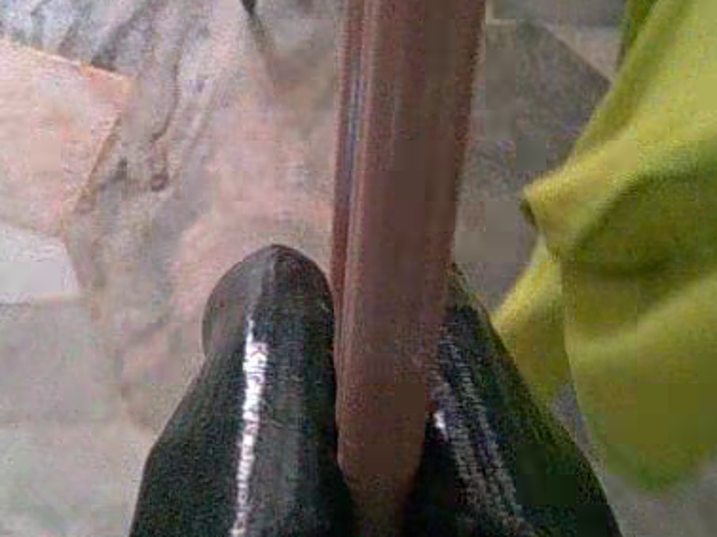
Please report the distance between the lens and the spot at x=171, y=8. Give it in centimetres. I'd estimate 86.3 centimetres.
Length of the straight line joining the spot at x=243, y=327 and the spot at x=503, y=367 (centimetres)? My estimate is 2.4 centimetres.
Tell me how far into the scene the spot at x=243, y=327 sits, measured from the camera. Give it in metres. Around 0.072 metres.
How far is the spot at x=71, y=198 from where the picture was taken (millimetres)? Depth: 796 millimetres.
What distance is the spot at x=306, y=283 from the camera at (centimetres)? Close to 8.0 centimetres.
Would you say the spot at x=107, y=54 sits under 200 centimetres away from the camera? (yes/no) Yes.
